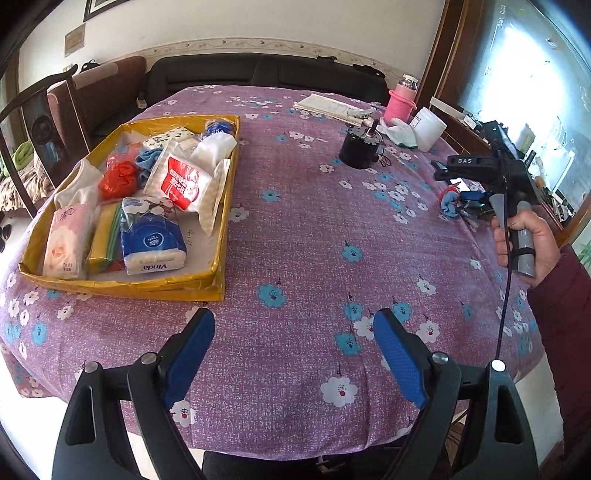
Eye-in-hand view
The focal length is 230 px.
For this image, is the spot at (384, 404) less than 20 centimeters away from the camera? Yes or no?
yes
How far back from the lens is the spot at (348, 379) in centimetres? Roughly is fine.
14 centimeters
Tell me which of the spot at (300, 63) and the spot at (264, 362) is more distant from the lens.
the spot at (300, 63)
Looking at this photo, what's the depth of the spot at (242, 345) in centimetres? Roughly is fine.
15 centimeters
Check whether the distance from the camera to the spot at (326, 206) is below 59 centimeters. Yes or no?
yes
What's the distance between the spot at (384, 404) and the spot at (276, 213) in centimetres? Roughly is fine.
21 centimeters
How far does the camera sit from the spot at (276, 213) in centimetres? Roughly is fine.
25 centimeters
